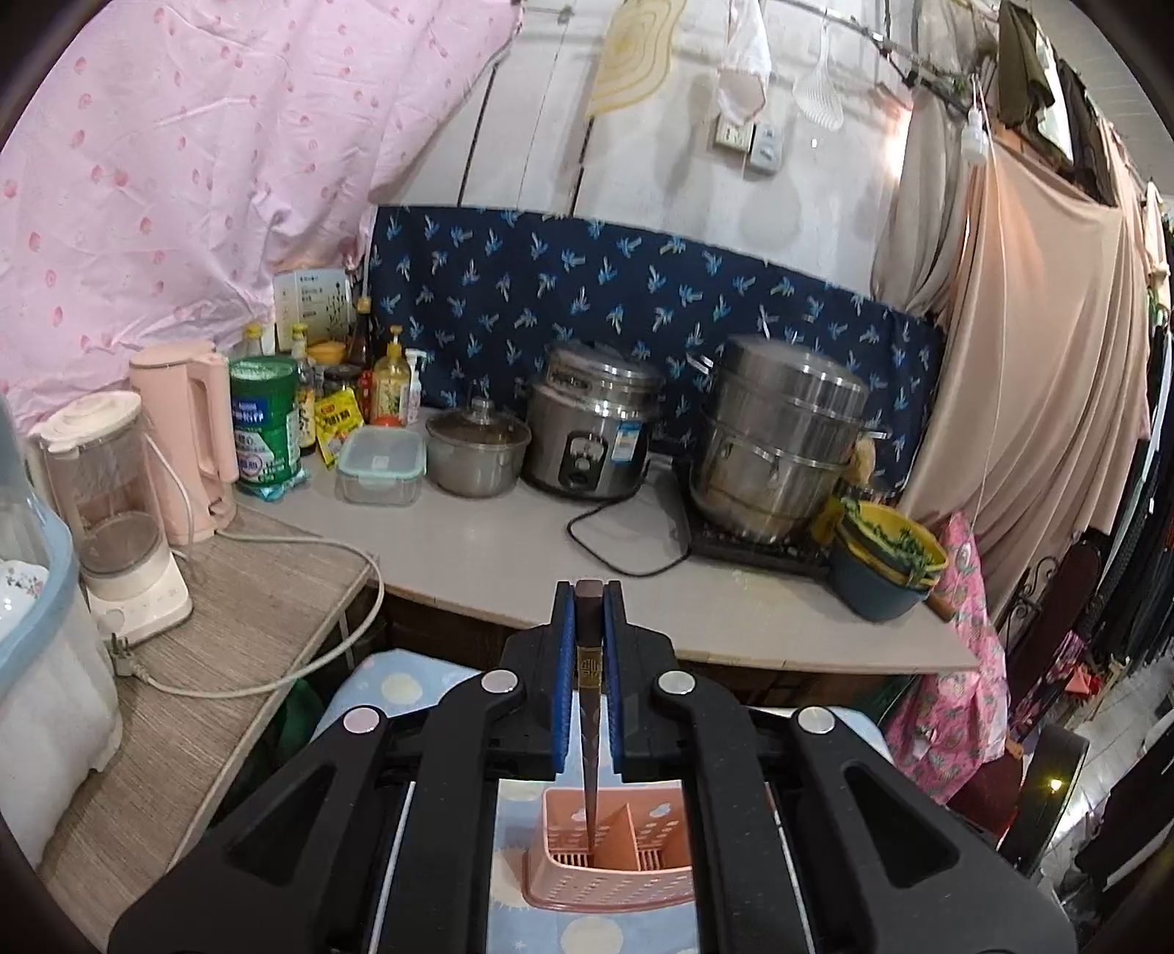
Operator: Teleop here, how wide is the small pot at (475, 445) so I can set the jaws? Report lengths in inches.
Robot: 6.8 inches
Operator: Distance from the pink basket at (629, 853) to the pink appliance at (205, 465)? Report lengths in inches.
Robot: 23.3 inches
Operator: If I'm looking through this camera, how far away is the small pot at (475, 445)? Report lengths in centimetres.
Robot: 71.3 centimetres or so.
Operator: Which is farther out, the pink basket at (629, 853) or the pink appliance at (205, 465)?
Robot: The pink appliance is more distant.
